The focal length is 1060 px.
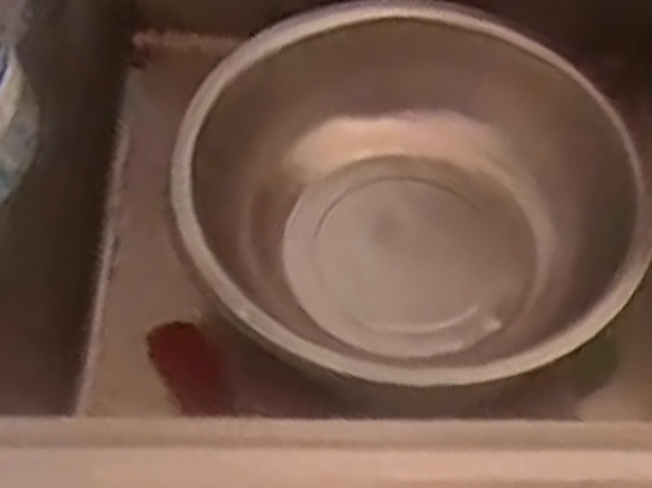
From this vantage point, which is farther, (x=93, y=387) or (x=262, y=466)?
(x=93, y=387)

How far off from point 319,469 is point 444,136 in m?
0.401

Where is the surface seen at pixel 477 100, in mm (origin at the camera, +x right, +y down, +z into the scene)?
(119, -112, 826)

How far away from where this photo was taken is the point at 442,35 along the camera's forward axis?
2.728 ft

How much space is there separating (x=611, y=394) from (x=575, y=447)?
0.332 metres

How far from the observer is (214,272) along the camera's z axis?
0.700 metres

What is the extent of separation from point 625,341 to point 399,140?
0.241 meters

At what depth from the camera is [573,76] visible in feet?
2.646

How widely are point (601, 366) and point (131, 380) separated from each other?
36.9 cm

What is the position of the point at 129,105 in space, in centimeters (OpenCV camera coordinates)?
(-16.9, -12.0, 94.3)

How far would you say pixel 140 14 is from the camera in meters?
0.968

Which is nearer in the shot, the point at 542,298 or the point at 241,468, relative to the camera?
the point at 241,468

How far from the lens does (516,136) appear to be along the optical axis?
0.820 metres

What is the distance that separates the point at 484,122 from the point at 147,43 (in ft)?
1.075

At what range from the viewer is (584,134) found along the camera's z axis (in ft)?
2.625

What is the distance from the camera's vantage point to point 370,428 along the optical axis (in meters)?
0.509

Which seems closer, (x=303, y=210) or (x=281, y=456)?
(x=281, y=456)

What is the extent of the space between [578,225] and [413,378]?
0.764ft

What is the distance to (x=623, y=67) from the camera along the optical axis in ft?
2.955

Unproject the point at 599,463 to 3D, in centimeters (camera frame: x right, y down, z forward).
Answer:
(13.4, 10.8, 50.6)

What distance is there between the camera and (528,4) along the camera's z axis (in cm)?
89.6
